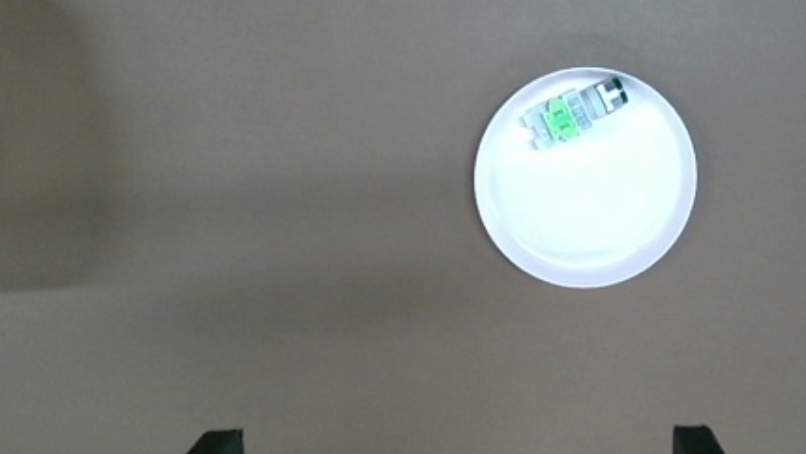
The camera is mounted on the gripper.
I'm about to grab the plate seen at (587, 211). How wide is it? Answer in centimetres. Around 18.5 cm across.
